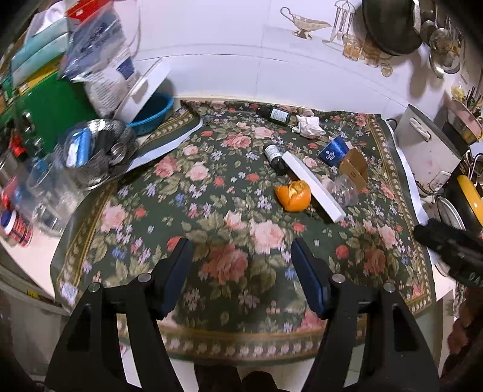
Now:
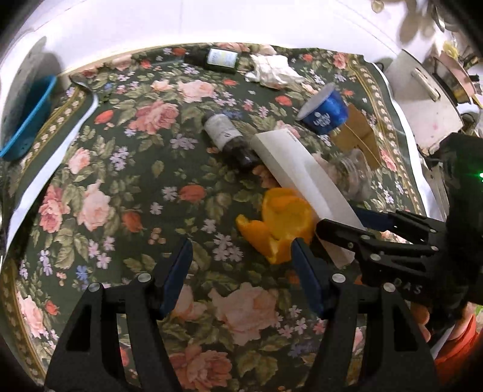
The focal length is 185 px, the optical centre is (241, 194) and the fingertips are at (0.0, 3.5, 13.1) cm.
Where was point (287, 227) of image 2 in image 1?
[297, 191]
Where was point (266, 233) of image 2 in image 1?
[287, 192]
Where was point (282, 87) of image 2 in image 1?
[313, 137]
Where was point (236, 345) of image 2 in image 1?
[254, 252]
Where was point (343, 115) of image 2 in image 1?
[343, 152]
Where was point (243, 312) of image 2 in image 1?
[264, 234]
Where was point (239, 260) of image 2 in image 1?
[269, 209]
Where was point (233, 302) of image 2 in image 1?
[260, 227]
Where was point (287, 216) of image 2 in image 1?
[297, 187]
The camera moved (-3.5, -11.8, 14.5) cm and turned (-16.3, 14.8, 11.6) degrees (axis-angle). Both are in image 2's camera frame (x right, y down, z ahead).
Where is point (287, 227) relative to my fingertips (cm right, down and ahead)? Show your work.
Same point in image 1: (297, 191)
Lens distortion: small
With the camera's turn undone = (297, 191) rotated by (16.3, -14.8, -11.6) degrees = (242, 131)
Parallax in y = 131 - 227 = -96 px
Pixels from centre = 131 - 194 = -63 px
Depth = (focal length × move down - pixels from centre × move ahead) / parallax = (185 × (-11.8) - (-63) × 14.5) / (-96) = (-2183 - (-913.5)) / (-96) = -1269.5 / (-96) = 13.2 cm
Right of the camera = (x - centre x) × depth / focal length = (287 - 241) × 13.2 / 185 = 3.3 cm
Down from the camera = (y - centre y) × depth / focal length = (227 - 194) × 13.2 / 185 = 2.4 cm
Offset = (right, down, depth) - fingertips = (3.3, 2.4, 13.2) - (0.0, 3.5, 13.1) = (3.3, -1.1, 0.1) cm
Would the fingertips close on that exact spot? maybe
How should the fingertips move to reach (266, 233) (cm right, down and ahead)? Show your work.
Same point in image 1: (287, 192)
Lens distortion: small
With the camera's turn undone = (287, 192) rotated by (16.3, -14.8, -11.6) degrees = (233, 134)
Parallax in y = 134 - 233 = -99 px
Pixels from centre = 134 - 194 = -60 px
Depth = (focal length × move down - pixels from centre × move ahead) / parallax = (185 × (-11.8) - (-60) × 14.5) / (-99) = (-2183 - (-870)) / (-99) = -1313 / (-99) = 13.3 cm
Right of the camera = (x - centre x) × depth / focal length = (266 - 241) × 13.3 / 185 = 1.8 cm
Down from the camera = (y - centre y) × depth / focal length = (233 - 194) × 13.3 / 185 = 2.8 cm
Offset = (right, down, depth) - fingertips = (1.8, 2.8, 13.3) - (0.0, 3.5, 13.1) = (1.8, -0.7, 0.2) cm
Would the fingertips close on that exact spot? yes
